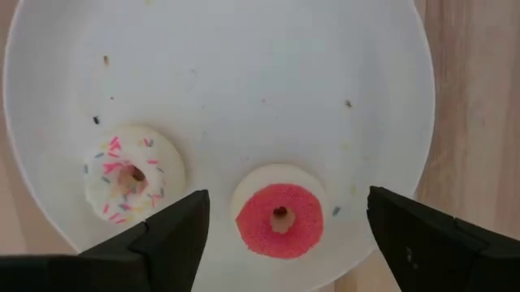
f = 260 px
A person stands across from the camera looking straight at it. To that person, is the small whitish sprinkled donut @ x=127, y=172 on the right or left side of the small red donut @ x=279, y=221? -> right
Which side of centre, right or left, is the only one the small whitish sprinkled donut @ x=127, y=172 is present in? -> left
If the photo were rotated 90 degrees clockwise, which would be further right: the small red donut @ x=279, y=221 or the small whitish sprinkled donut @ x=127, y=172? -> the small whitish sprinkled donut
